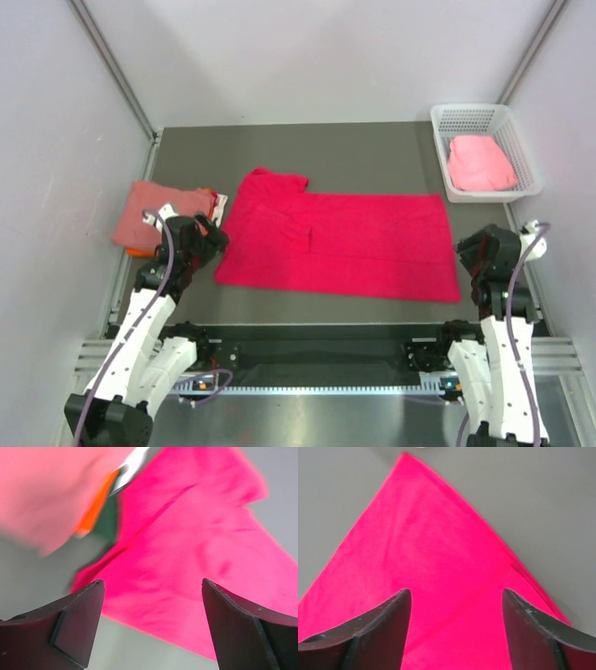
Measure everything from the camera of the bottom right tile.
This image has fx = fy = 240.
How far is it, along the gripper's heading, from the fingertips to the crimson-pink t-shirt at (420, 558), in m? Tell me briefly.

Roughly 0.136 m ahead of the tips.

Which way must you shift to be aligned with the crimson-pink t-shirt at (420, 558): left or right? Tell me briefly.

Looks like left.

